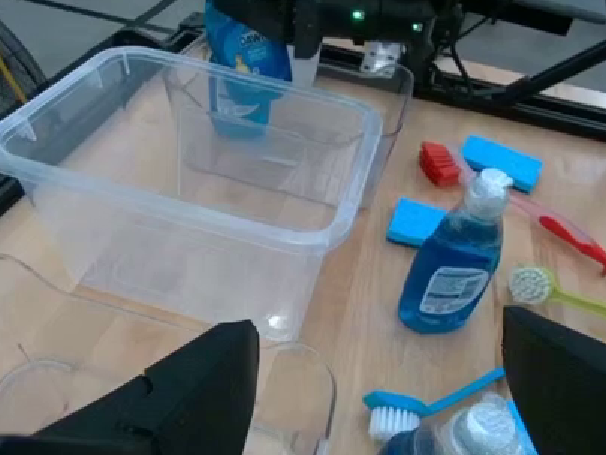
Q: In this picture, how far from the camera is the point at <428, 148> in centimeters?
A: 59.7 cm
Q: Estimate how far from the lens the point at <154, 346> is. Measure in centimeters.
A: 39.8 cm
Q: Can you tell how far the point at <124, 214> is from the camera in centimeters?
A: 33.5 cm
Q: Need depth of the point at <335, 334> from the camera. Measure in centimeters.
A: 42.2 cm
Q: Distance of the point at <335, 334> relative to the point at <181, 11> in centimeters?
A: 302.3 cm
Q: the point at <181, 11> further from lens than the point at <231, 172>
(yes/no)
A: yes
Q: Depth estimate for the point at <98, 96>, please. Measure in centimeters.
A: 42.8 cm
